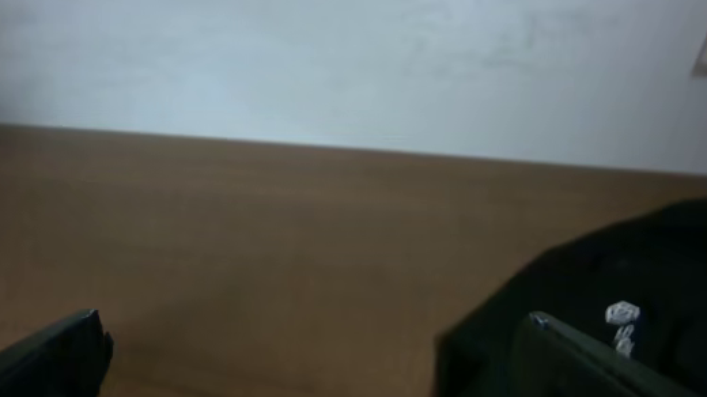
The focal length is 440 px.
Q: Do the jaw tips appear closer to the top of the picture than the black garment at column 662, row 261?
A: No.
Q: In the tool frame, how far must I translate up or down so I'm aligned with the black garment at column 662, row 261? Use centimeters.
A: Go 16.1 cm down.
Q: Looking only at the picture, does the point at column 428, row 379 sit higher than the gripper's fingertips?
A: No.
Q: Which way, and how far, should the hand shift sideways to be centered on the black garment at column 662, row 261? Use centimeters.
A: Roughly 30.9 cm to the right.
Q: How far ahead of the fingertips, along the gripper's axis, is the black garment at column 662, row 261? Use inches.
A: 9.8 in.
